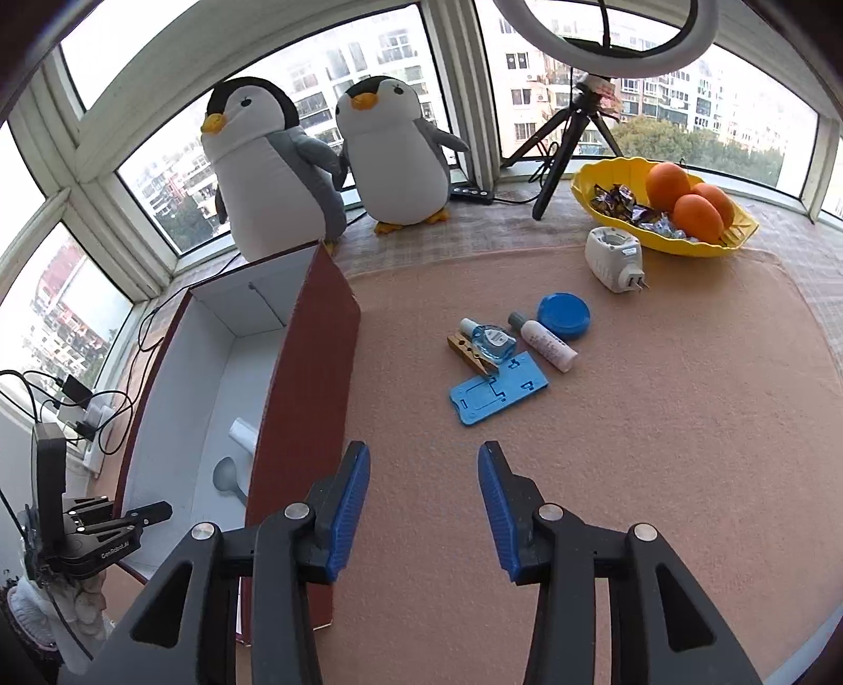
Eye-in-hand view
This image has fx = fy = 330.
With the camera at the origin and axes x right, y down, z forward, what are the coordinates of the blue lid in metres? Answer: (0.129, -0.049, 0.277)
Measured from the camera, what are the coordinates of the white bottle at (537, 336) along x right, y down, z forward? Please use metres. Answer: (0.097, -0.025, 0.265)
